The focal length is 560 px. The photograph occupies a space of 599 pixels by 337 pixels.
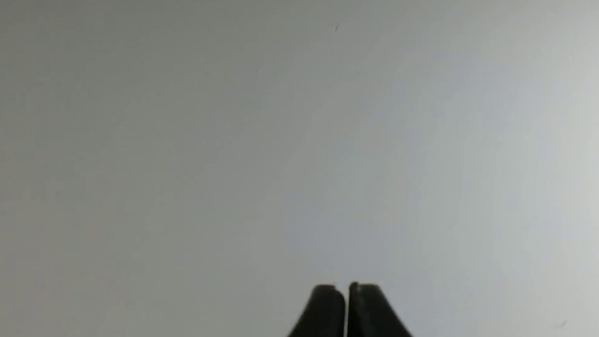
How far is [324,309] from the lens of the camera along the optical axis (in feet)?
0.326

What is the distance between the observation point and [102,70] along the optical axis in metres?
0.415

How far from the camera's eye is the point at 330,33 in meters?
0.433

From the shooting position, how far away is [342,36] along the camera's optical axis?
16.97 inches

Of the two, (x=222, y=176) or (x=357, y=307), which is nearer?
(x=357, y=307)

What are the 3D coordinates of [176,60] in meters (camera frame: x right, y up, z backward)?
(-0.089, 0.079, -0.420)

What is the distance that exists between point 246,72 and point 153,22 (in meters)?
0.084

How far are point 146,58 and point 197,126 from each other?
70 mm

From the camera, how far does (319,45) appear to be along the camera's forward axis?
427 millimetres

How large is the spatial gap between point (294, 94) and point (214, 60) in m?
0.065

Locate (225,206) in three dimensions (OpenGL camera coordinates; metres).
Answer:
(-0.048, -0.025, -0.368)

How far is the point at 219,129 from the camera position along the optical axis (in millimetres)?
394

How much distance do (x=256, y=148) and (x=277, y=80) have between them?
0.192 ft

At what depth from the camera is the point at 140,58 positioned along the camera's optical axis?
0.420 m

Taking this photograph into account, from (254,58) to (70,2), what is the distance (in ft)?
0.486

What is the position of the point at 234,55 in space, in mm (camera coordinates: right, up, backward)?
(-48, 84, -422)

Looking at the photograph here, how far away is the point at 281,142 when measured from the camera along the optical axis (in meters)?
0.390

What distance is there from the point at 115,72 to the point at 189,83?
54 millimetres

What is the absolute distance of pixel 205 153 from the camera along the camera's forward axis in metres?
0.385

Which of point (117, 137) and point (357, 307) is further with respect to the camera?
point (117, 137)
